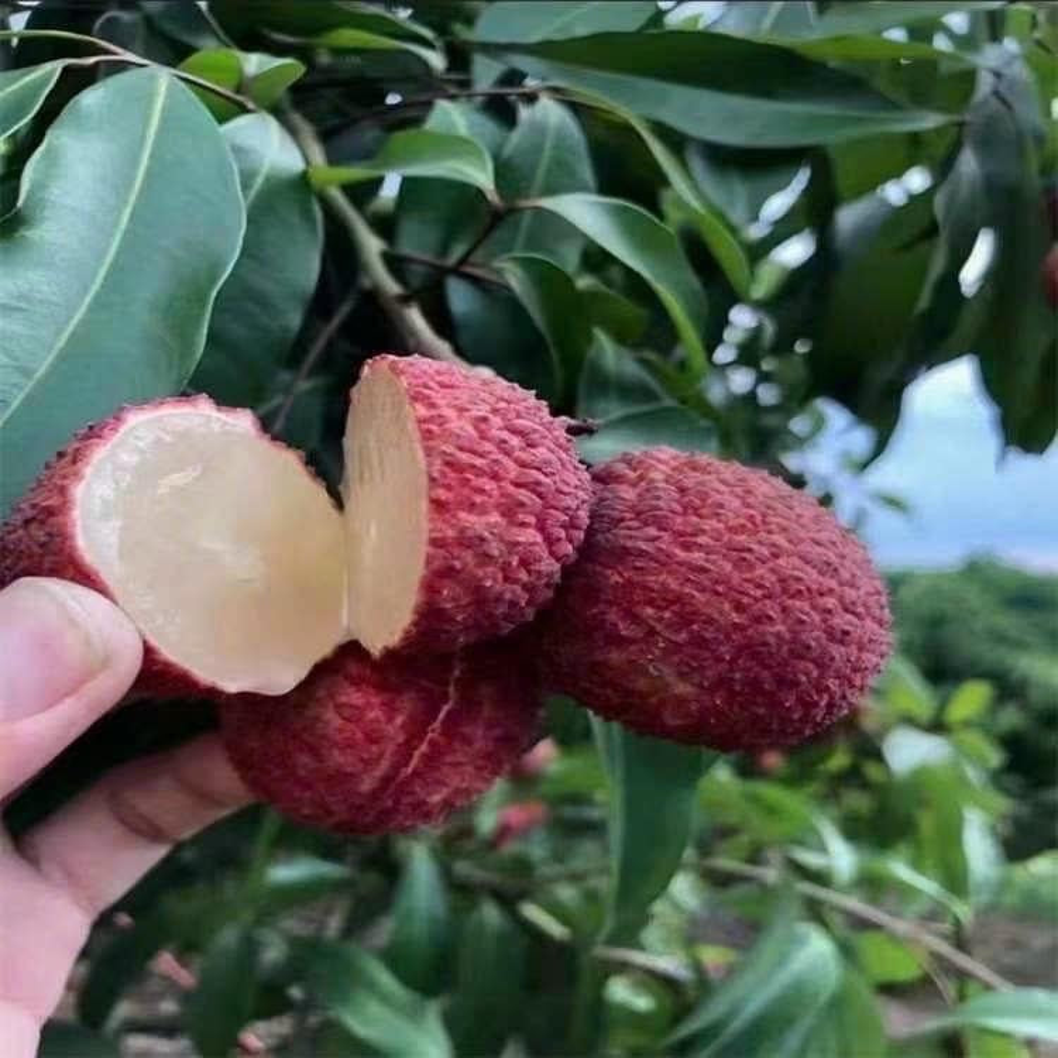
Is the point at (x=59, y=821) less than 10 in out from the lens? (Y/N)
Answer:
N.
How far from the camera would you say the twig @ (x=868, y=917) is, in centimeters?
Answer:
66.0 cm.
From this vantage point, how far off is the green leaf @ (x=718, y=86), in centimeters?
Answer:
51.3 cm.
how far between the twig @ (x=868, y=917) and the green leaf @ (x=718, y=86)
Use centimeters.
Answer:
27.0 cm.
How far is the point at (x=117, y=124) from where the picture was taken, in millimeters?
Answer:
424 mm.
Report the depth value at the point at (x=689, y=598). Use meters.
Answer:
0.406 m.
